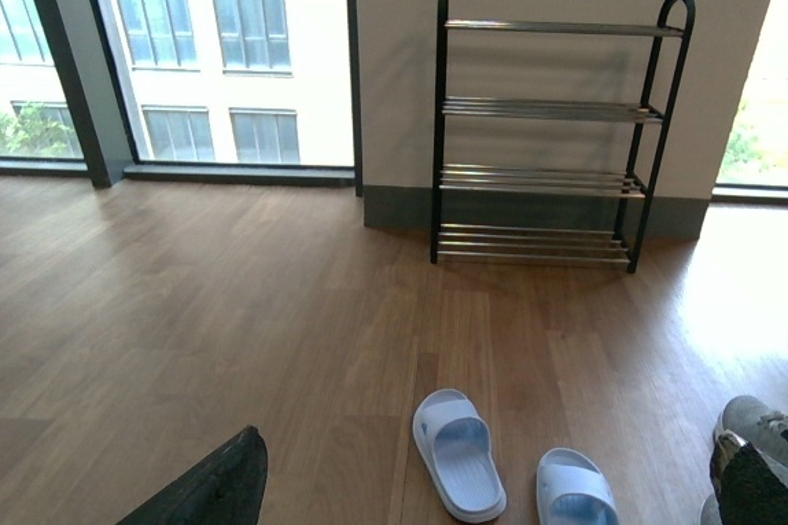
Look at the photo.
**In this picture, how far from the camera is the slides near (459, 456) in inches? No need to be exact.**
30 inches

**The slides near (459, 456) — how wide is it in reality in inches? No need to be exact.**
4 inches

